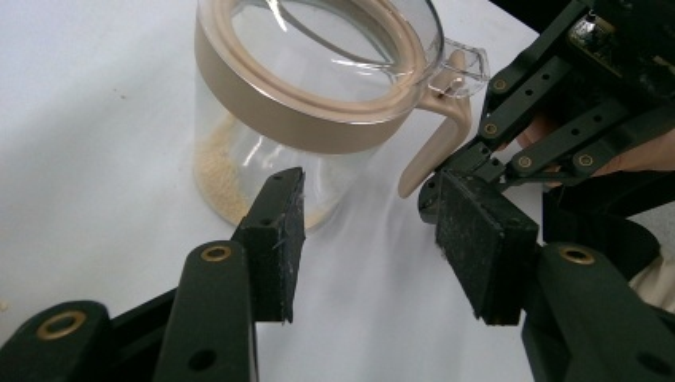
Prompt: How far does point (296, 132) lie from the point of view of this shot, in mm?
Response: About 103 millimetres from the camera.

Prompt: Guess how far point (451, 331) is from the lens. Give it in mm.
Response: The camera is 184 millimetres from point (451, 331).

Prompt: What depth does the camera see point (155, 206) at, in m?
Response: Depth: 0.160 metres.

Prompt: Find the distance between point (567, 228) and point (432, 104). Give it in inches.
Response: Just about 10.6 inches.

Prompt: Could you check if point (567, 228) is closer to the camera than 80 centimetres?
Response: yes

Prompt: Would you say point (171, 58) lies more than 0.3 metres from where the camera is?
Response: no

